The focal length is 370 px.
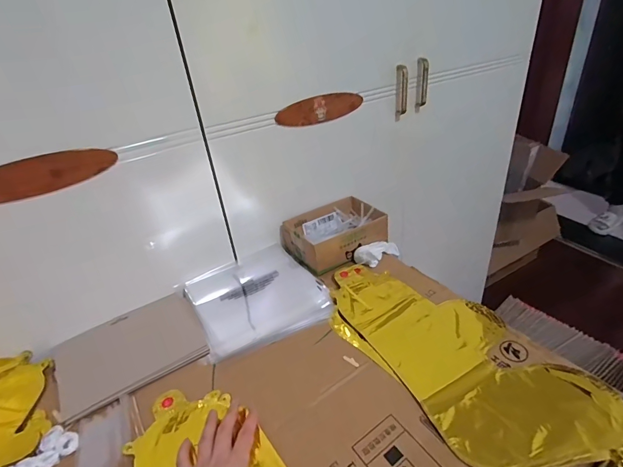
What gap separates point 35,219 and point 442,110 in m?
1.118

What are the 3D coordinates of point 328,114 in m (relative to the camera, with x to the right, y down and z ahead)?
(0.035, -0.234, 0.722)

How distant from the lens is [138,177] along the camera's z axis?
63.6cm

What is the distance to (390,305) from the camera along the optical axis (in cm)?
62.1

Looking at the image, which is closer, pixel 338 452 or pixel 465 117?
pixel 338 452

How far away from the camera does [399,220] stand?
1.014 metres

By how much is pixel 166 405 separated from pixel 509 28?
1172mm

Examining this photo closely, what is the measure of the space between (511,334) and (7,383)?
2.527ft

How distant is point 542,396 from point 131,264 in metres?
0.669

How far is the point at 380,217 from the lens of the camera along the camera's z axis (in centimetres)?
74.4

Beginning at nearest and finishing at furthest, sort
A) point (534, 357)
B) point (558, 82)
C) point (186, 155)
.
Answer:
point (534, 357) < point (186, 155) < point (558, 82)

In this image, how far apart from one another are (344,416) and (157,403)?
0.838 ft

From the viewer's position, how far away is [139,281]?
686 millimetres

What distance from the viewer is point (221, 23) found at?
594 mm

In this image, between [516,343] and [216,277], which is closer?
[516,343]

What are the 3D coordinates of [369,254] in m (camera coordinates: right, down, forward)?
(0.113, 0.040, 0.713)

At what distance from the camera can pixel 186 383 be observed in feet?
1.773

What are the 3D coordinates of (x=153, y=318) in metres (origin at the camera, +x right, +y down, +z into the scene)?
(-0.290, 0.156, 0.702)

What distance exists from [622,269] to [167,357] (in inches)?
91.39

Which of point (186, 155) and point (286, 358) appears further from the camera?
point (186, 155)

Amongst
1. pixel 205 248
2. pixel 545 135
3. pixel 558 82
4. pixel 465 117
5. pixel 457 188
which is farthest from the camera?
pixel 545 135

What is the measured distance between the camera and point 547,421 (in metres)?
0.424

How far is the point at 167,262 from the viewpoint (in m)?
0.700
